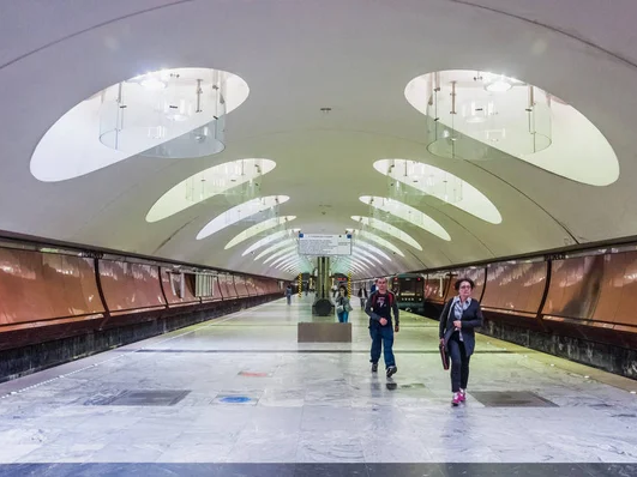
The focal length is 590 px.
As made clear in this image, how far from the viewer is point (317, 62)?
8.60 metres

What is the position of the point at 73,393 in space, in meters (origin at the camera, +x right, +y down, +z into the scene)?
(-3.46, 2.20, 8.36)

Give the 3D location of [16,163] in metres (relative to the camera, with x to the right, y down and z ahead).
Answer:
(-4.54, -1.13, 8.89)

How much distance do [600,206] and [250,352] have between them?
7.89 metres

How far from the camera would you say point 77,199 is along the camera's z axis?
38.2 feet

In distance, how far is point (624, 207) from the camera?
10.2 metres

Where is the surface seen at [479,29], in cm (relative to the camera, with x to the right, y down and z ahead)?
(191, -249, 703)

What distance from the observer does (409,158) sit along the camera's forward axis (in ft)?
47.5

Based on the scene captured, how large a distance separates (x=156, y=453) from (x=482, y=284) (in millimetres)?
18275

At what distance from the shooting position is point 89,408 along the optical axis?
7319mm

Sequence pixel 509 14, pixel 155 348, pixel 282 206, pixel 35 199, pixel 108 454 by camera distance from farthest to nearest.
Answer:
pixel 282 206 > pixel 155 348 > pixel 35 199 > pixel 509 14 > pixel 108 454

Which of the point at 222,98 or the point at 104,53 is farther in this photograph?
the point at 222,98

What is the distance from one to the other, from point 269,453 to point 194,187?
1060cm

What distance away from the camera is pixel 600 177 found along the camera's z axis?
10.3m

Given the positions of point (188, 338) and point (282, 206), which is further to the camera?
point (282, 206)

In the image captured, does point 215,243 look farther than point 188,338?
Yes

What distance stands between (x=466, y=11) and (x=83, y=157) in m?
7.44

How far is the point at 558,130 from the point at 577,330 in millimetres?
4181

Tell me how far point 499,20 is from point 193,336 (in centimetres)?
1463

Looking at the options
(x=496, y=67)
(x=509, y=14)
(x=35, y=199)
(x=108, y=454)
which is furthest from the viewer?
(x=35, y=199)

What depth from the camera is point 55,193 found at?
422 inches

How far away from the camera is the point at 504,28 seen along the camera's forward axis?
684 centimetres

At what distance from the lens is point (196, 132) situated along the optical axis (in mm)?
9064
